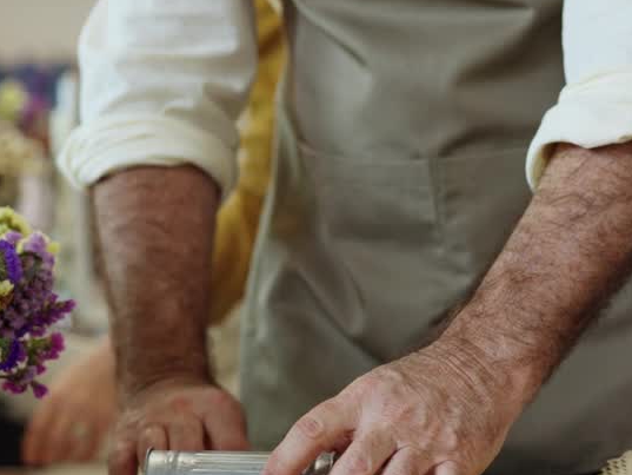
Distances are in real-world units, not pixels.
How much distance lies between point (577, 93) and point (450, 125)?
0.21m

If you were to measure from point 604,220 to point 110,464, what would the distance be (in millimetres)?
422

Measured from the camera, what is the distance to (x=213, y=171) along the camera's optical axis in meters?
1.23

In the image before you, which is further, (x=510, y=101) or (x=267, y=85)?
(x=267, y=85)

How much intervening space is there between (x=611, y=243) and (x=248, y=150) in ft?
2.07

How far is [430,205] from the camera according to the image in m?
1.13

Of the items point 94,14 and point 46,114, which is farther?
point 46,114

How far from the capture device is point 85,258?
8.27 ft

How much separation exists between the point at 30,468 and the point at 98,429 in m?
0.10

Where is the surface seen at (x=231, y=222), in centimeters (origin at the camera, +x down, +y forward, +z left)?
(-2, 143, 9)

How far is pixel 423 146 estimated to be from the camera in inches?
44.0

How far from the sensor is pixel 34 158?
8.57ft

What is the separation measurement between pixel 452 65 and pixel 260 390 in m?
0.37

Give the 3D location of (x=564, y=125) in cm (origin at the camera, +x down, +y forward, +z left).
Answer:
(-7, 90, -17)

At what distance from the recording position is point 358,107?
3.78ft

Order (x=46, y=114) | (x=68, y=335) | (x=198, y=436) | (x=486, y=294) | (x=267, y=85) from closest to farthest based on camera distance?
(x=486, y=294) → (x=198, y=436) → (x=267, y=85) → (x=68, y=335) → (x=46, y=114)

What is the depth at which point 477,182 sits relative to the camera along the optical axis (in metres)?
1.12

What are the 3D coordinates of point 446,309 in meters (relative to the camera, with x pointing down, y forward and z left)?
(0.06, 1.13, -0.11)

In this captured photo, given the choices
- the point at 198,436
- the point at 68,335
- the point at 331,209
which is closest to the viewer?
the point at 198,436

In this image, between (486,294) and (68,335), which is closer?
(486,294)

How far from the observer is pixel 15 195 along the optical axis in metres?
2.57

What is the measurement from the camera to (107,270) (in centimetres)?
121

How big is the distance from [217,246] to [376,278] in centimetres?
31
